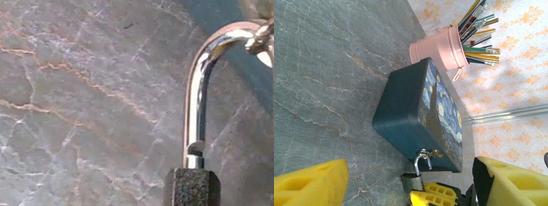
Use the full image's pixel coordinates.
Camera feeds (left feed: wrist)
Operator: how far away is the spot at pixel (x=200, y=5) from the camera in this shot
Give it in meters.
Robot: 0.117 meters
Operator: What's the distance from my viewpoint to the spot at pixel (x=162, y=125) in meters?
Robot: 0.119 meters
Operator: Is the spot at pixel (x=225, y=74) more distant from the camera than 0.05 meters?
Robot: yes
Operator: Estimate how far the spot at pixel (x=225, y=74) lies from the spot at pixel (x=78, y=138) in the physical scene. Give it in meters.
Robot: 0.048 meters
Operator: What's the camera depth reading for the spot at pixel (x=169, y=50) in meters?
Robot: 0.128 meters
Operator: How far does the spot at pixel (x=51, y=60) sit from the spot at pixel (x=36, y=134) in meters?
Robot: 0.025 meters
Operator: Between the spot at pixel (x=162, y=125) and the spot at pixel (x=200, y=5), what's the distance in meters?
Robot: 0.036 meters
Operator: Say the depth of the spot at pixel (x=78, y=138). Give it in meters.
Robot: 0.123 meters
